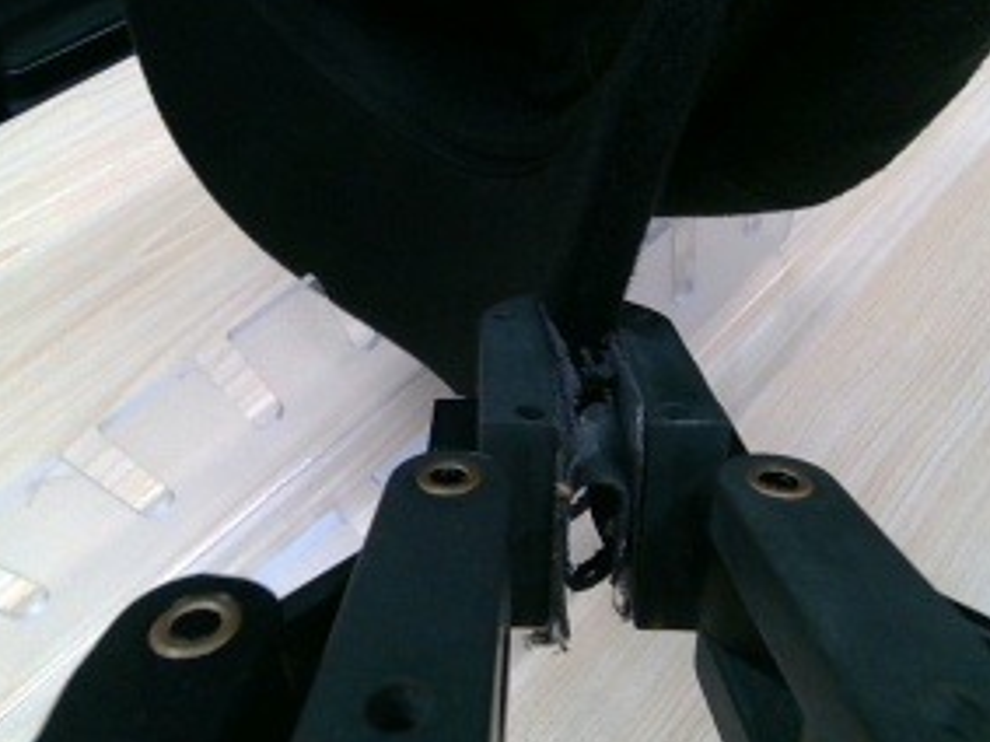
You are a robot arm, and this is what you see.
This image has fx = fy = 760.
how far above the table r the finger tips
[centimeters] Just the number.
12.2
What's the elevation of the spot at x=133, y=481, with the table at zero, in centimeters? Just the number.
4.1
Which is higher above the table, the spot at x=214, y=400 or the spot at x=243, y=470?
spot at x=214, y=400
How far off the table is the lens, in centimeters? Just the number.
21.5
